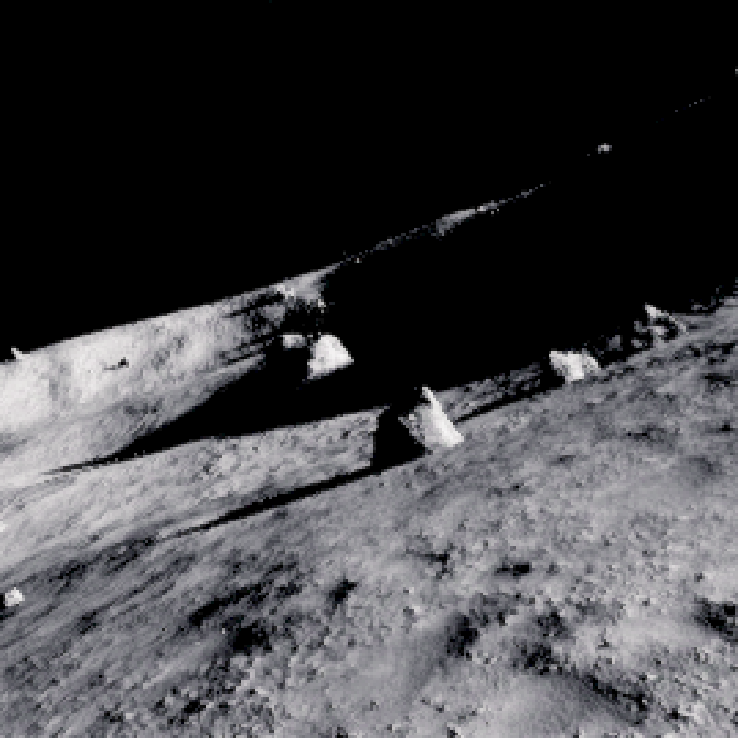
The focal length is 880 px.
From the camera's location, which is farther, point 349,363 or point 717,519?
point 349,363

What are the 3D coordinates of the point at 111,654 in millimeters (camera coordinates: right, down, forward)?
(-2943, 3246, 9800)

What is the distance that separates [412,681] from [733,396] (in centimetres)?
791

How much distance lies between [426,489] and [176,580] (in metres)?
3.93

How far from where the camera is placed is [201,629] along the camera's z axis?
31.3ft

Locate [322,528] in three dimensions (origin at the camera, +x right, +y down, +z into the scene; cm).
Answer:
(-73, 238, 1302)

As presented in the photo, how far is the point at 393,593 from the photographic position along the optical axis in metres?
8.65

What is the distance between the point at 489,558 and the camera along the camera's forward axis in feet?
29.2

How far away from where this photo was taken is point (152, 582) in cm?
1323

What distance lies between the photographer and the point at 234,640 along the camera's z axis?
28.6 ft

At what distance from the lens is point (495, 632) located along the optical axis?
700 centimetres

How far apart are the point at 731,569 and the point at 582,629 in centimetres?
129

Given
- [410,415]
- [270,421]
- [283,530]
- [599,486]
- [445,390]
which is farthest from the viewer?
[270,421]

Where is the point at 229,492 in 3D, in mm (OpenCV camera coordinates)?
(-4127, 3625, 25249)

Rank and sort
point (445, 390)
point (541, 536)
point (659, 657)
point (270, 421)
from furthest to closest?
point (270, 421) > point (445, 390) > point (541, 536) > point (659, 657)

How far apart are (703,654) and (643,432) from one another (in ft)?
22.1

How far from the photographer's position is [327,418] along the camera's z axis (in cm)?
3826

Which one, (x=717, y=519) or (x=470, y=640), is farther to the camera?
(x=717, y=519)

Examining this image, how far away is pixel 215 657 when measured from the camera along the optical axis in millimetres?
8413

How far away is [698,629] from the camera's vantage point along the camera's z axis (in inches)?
239

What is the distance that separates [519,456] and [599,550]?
16.5 feet

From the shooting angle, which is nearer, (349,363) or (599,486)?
(599,486)

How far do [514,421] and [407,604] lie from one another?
32.2ft
